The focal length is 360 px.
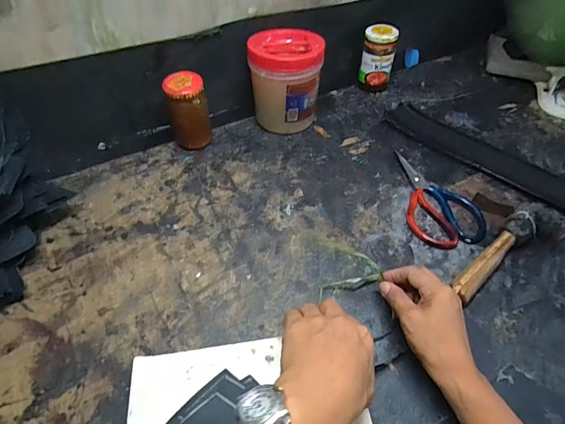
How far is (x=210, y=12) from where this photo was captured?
558 millimetres

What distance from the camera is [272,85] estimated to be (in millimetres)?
560

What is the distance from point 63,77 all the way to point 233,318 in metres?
0.435

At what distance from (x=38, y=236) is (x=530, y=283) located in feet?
2.085

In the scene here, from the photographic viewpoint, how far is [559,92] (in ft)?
2.278

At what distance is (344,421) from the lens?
0.797ft

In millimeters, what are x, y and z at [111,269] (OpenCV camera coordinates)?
(-219, 73, 456)

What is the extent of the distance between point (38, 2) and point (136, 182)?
25.7cm

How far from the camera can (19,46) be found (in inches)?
18.74

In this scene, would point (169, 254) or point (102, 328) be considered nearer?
point (102, 328)

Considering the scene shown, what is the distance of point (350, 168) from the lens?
0.578 metres

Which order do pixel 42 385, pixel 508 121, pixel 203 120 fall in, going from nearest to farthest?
1. pixel 42 385
2. pixel 203 120
3. pixel 508 121

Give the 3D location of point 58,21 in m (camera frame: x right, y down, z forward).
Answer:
(-0.298, -0.254, 0.474)

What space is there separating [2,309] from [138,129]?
1.128 feet

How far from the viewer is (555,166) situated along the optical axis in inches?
23.00

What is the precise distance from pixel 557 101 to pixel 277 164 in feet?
1.821

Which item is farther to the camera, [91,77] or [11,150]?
[91,77]

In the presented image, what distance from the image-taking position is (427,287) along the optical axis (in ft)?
1.184

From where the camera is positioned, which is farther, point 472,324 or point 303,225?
point 303,225

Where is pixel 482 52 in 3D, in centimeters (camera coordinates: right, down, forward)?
(46.1, -36.8, 82.2)

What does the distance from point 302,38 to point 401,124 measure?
22.5 cm

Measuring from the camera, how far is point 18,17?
0.453 metres

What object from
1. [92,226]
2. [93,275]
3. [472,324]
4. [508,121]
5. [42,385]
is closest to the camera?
[42,385]
